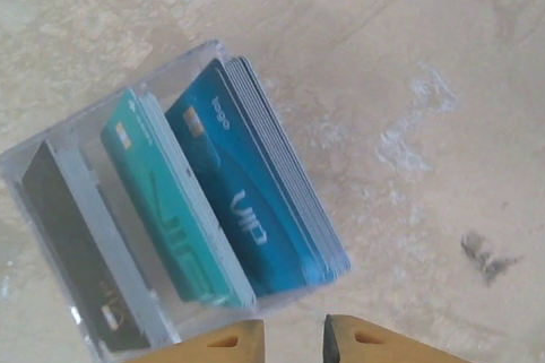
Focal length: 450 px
| TCP lateral offset to the teal credit card seen at (x=155, y=173) | 0.055 m left |
| tool tip to the teal credit card seen at (x=155, y=173) along axis | 0.084 m |
